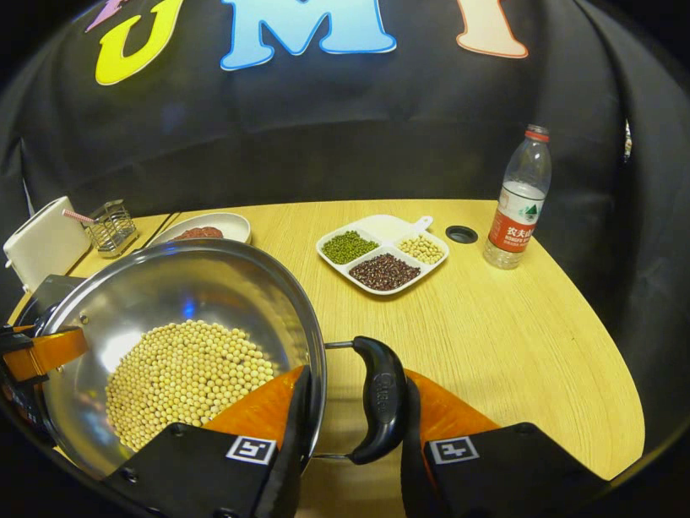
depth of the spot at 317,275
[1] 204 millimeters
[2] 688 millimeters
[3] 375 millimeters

[3]

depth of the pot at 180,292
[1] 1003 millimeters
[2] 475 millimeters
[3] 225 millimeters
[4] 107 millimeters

[3]

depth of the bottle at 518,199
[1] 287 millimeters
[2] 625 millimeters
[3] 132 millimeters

[1]

